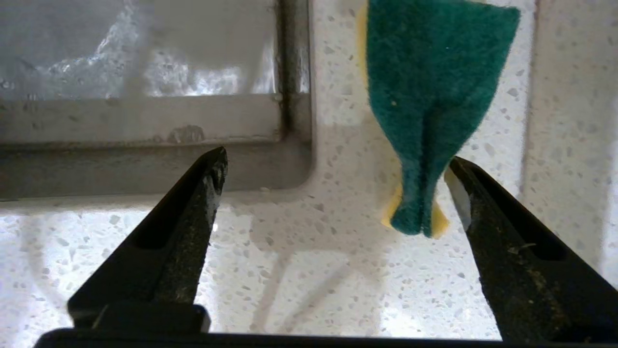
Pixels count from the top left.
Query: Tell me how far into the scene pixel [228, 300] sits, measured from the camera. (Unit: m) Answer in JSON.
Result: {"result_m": 0.149}
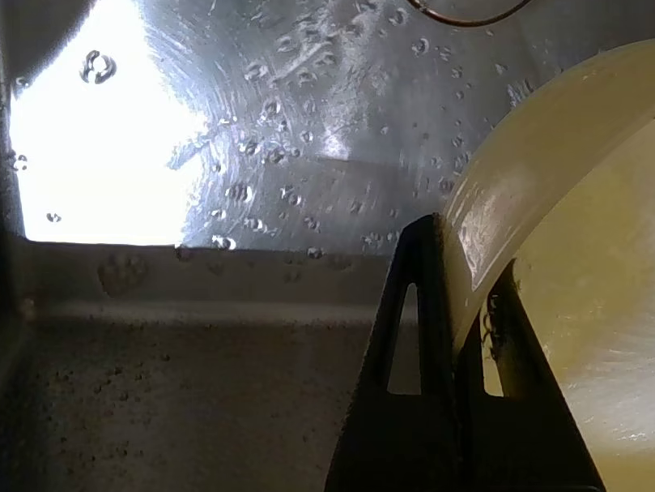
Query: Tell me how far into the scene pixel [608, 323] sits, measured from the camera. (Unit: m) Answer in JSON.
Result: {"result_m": 0.152}
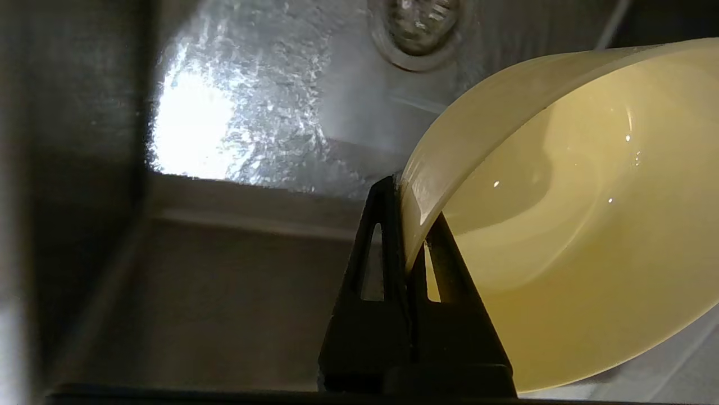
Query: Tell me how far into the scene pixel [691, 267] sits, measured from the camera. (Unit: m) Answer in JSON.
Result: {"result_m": 0.139}
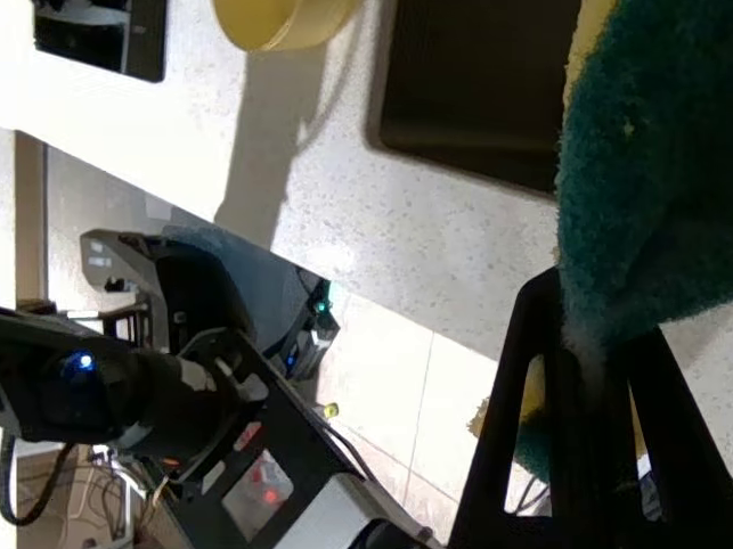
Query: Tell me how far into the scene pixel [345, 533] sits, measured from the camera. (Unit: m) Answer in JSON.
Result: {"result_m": 0.550}
